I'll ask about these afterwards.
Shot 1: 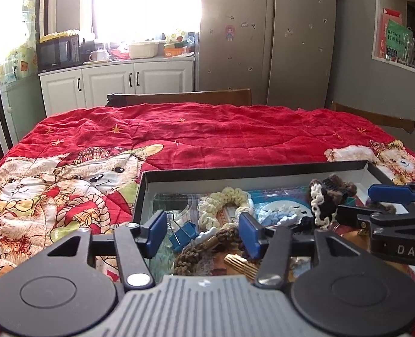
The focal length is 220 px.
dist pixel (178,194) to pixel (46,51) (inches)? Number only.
78.6

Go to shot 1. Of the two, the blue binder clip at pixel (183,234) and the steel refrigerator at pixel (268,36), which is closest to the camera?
blue binder clip

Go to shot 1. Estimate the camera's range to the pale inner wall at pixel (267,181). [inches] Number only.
10.2

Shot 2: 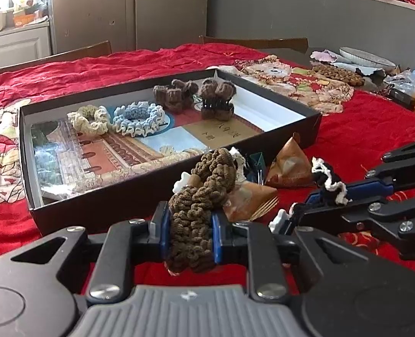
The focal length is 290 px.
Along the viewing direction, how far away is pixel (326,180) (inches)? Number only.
6.2

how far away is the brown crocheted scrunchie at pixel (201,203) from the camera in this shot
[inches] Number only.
5.8

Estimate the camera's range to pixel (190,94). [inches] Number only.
15.1

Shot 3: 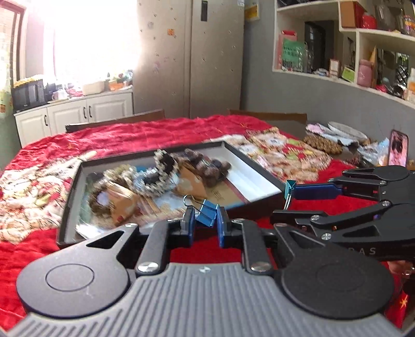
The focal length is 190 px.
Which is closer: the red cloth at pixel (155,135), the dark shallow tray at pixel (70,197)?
dark shallow tray

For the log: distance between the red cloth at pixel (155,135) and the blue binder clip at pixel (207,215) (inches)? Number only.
18.0

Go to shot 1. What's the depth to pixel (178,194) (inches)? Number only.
9.7

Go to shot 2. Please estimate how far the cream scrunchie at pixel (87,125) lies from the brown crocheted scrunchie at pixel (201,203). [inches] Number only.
8.2

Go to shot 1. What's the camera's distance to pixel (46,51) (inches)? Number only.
52.6

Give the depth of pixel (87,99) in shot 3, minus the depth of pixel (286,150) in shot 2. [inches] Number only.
48.3

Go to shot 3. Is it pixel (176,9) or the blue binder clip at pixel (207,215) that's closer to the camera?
blue binder clip at pixel (207,215)

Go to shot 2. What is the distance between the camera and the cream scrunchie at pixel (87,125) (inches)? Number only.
11.7

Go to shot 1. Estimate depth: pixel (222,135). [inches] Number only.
15.8

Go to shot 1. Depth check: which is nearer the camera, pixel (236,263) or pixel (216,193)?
pixel (236,263)

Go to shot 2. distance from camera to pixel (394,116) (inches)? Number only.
16.9

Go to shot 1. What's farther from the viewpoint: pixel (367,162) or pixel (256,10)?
pixel (256,10)

